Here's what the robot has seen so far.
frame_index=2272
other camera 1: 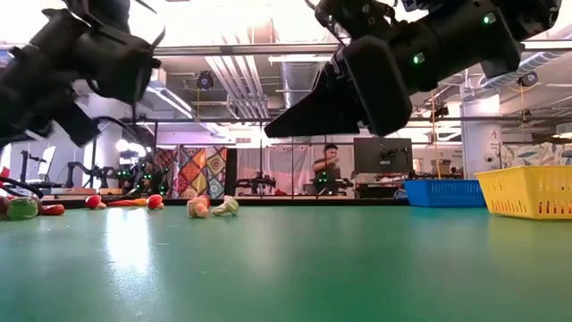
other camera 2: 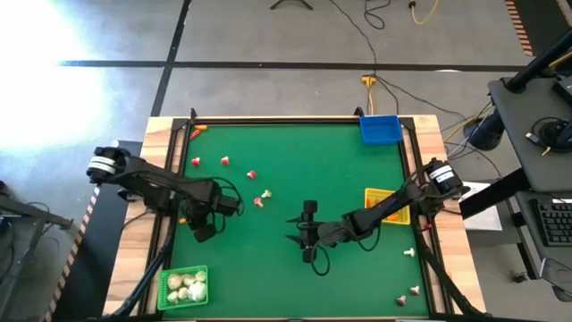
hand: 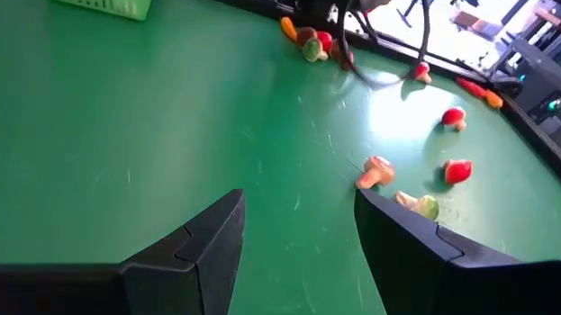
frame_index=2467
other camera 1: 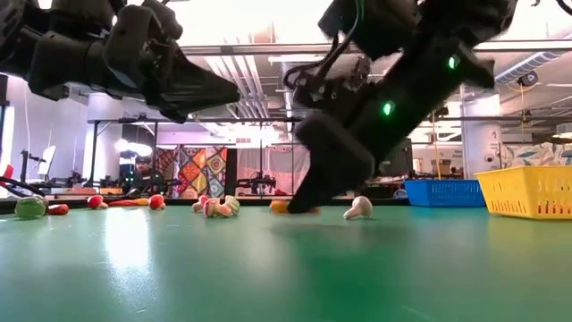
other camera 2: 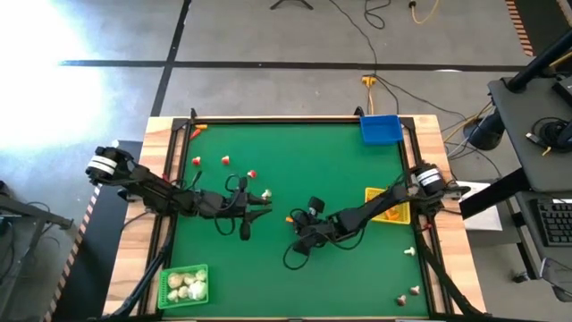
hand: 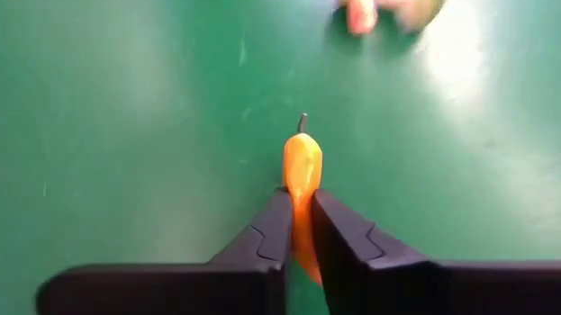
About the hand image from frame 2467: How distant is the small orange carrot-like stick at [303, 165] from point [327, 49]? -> The direct distance between point [327, 49] and the small orange carrot-like stick at [303, 165] works out to 92 mm.
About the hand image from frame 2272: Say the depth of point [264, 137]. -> The camera depth at point [264, 137] is 261 mm.
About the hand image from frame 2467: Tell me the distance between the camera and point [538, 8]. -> The z-distance from the camera to point [538, 8] is 211 mm.
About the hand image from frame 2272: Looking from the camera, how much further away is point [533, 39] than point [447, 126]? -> With point [447, 126] set to zero depth, point [533, 39] sits at 2657 mm.
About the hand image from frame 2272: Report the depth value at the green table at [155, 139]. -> The z-distance from the camera to the green table at [155, 139] is 219 mm.
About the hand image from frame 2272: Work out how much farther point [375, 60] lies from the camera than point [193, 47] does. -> The difference in camera distance, point [375, 60] minus point [193, 47], is 152 mm.
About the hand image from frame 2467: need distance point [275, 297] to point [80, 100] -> Measured in 3D, the distance from point [275, 297] to point [80, 100] is 136 mm.
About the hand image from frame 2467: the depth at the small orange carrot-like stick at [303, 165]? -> The depth of the small orange carrot-like stick at [303, 165] is 105 mm.
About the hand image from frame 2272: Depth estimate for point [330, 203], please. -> Judging by eye, point [330, 203] is 235 mm from the camera.
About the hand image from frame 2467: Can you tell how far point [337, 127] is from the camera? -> The depth of point [337, 127] is 144 mm.
